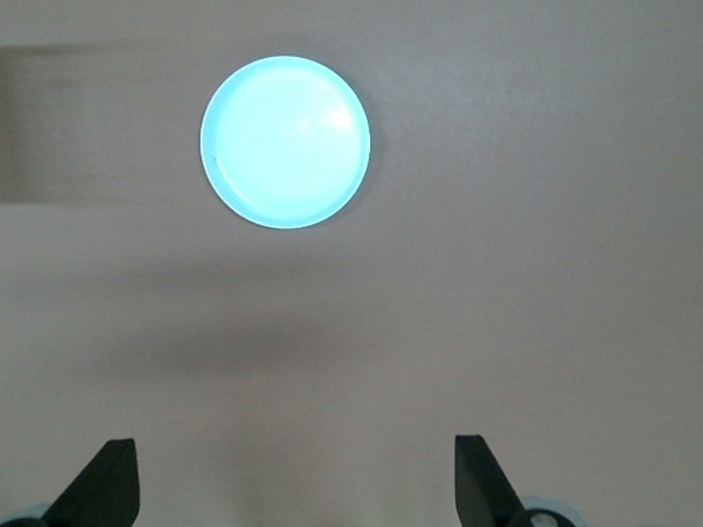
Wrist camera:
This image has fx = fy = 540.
<question>what depth is pixel <49, 130> at
Give it in m.</question>
<answer>0.588 m</answer>
<question>is pixel <177, 187> further away than 0.45 m from cam
True or false?</question>
<answer>True</answer>
<question>Distance of pixel <492, 246> from camera < 0.3 m? True or false?</question>
<answer>False</answer>
<question>From pixel <293, 178>, how far is pixel <565, 396> (m)?</question>
<answer>0.416 m</answer>
<question>distance pixel <654, 73> and pixel <643, 198>
Give it in m.</question>
<answer>0.136 m</answer>
